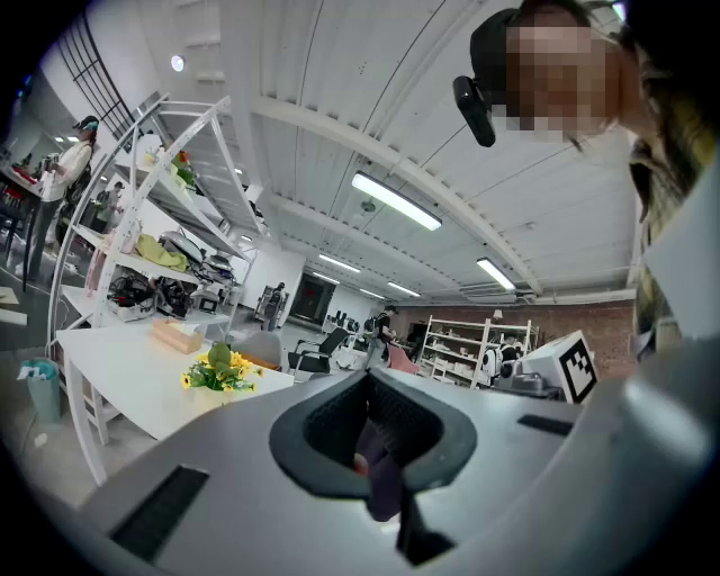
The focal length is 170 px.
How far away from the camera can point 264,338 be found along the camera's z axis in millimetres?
1332

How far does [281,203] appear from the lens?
2.94 m

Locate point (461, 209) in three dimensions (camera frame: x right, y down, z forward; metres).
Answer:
(1.194, -0.942, 1.792)

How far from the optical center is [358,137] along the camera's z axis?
53.80 inches

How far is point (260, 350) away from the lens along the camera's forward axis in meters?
1.26

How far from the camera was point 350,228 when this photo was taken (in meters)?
3.38

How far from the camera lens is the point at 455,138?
1.16 metres

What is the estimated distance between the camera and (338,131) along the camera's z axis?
1291 mm

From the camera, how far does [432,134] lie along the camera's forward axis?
1207 mm

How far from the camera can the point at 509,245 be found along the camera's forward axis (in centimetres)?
217.2
